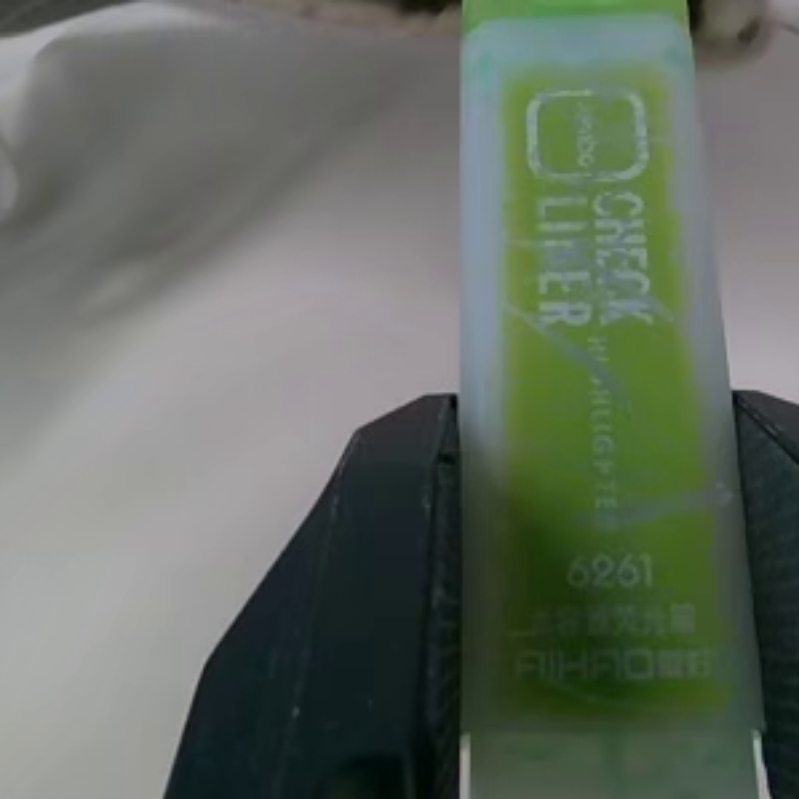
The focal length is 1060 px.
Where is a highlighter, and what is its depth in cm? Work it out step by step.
Pixel: (589, 311)
Endpoints: (464, 310), (721, 307)
Size in the image = √((721 − 464)² + (310 − 307)²) = 257 px
Actual size ≈ 2.2 cm
Depth = focal length × actual size / size in the image = 1060 × 2.2 / 257 = 9.1 cm
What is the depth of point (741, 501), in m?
0.09
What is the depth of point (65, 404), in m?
0.22
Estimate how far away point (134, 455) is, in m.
0.21
